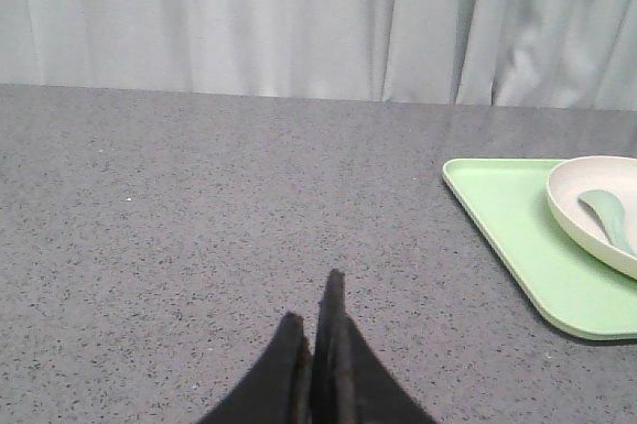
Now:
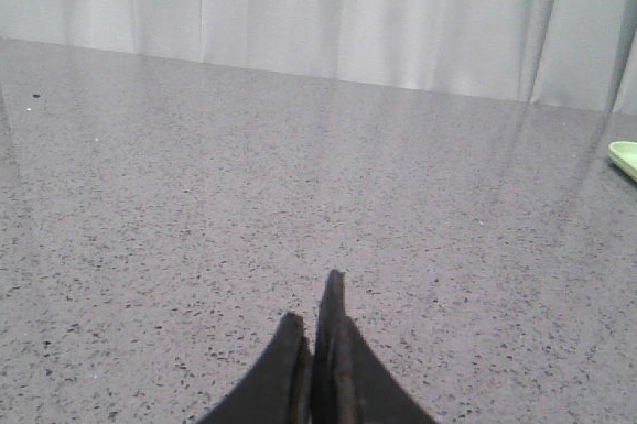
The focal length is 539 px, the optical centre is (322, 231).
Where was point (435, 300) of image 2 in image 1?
hidden
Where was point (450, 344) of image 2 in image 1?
out of view
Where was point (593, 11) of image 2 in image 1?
[430, 13]
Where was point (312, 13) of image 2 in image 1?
[156, 27]
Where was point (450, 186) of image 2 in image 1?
[299, 241]
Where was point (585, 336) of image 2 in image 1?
hidden
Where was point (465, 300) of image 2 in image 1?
hidden
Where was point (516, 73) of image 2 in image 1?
[367, 73]
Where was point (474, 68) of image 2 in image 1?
[327, 72]
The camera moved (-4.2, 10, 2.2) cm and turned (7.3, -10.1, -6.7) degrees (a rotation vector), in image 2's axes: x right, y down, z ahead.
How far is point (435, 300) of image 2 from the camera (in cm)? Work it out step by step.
Same point in image 1: hidden, so can't triangulate
Depth ≈ 26.8 cm
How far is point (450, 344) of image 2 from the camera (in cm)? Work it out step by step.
Same point in image 1: out of view, so can't triangulate
Depth ≈ 23.8 cm
